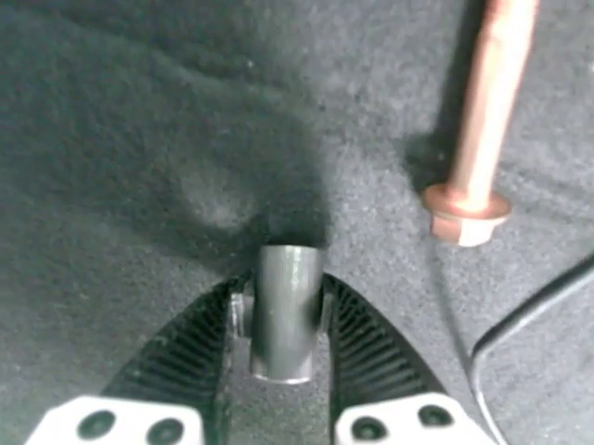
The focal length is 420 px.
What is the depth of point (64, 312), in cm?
15.6
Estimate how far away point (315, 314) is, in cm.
11.9
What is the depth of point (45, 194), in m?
0.13
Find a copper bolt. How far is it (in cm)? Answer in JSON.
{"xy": [483, 103], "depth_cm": 10.5}
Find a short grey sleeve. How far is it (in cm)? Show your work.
Location: (285, 324)
Endpoints: (283, 383), (290, 247)
Size in pixels = √((290 - 283)² + (383 - 247)²) = 136 px
True size ≈ 3.8 cm
Depth = focal length × true size / size in pixels = 420 × 3.8 / 136 = 11.7 cm
